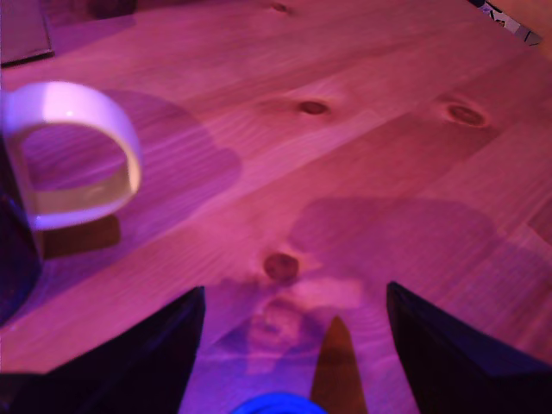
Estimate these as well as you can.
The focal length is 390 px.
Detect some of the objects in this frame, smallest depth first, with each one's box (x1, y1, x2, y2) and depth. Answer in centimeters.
mug with white handle: [0, 81, 143, 324], 11.0 cm
box: [0, 0, 53, 66], 17.5 cm

